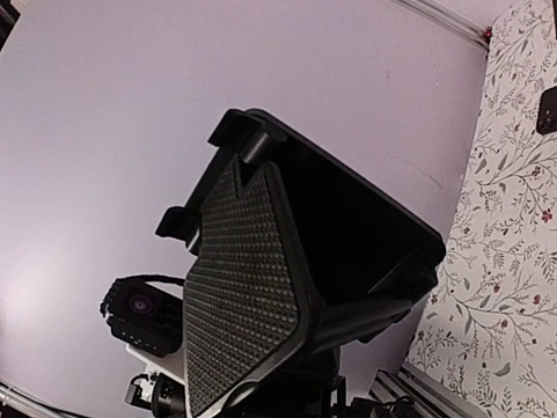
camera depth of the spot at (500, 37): 64 cm
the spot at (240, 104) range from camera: 68 cm
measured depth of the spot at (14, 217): 61 cm
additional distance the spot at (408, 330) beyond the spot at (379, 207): 53 cm
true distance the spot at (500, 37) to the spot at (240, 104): 53 cm
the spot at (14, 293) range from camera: 60 cm
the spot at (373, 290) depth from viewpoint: 18 cm
